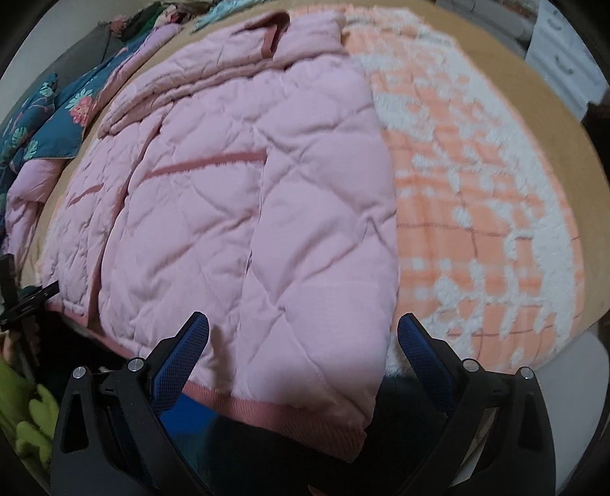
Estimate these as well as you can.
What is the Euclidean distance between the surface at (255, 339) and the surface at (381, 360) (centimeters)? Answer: approx. 6.4 cm
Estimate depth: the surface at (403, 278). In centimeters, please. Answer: approx. 13.9 cm
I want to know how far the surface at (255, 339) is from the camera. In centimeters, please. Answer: approx. 11.4 cm
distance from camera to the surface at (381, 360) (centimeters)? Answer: approx. 8.4 cm
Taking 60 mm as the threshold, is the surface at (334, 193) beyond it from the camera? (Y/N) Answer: Y
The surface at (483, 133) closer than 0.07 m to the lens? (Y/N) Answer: N
